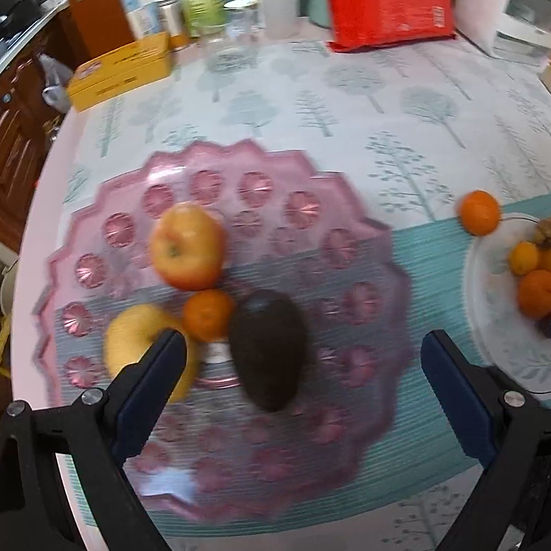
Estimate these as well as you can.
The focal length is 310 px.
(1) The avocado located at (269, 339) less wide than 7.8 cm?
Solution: yes
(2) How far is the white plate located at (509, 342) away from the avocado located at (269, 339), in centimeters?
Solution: roughly 21.8 cm
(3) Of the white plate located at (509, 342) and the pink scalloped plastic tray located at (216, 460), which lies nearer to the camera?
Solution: the pink scalloped plastic tray
